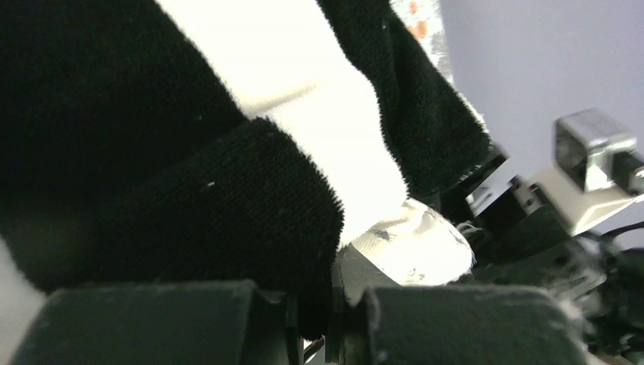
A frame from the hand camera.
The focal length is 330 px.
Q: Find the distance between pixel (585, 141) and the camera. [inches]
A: Roughly 7.6 inches
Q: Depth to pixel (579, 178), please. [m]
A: Roughly 0.210 meters
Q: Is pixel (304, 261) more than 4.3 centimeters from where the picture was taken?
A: Yep
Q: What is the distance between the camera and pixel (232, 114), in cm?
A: Roughly 9.6 centimeters
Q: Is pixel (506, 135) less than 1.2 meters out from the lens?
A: Yep
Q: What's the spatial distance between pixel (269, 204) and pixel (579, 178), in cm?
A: Roughly 21.8 centimeters
